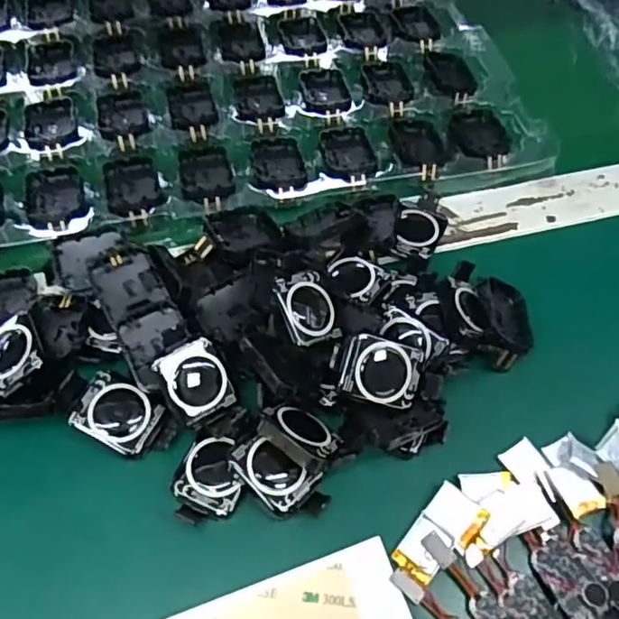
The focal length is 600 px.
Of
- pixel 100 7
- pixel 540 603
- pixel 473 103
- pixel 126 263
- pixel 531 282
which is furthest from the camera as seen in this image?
pixel 100 7

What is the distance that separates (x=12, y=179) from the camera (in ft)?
1.19

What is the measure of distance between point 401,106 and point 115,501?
0.31 meters

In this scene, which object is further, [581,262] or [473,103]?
[473,103]

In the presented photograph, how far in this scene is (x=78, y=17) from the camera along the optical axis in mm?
456

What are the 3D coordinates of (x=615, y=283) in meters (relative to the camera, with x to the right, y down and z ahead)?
(0.183, -0.015, 0.356)

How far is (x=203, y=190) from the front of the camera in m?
0.37

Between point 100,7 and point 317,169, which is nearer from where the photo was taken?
point 317,169

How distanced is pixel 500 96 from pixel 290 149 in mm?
162

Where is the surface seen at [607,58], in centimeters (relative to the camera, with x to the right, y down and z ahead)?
(22.9, -19.3, 45.9)

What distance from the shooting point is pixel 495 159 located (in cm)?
39.6

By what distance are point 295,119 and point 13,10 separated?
0.789 ft

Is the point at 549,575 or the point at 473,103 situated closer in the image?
the point at 549,575

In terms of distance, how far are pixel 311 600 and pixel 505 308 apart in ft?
0.61

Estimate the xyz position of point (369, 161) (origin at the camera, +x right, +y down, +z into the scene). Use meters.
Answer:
(0.039, -0.096, 0.387)

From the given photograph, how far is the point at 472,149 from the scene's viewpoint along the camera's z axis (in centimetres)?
40.0

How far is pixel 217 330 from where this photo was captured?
0.30 meters

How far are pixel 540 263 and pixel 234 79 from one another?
244 mm

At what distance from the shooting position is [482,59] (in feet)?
1.47

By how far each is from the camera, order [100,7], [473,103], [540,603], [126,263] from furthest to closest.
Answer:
[100,7] > [473,103] > [126,263] > [540,603]

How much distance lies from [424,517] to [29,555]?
0.589ft

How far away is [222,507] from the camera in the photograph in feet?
0.87

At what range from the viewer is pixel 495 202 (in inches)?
15.08
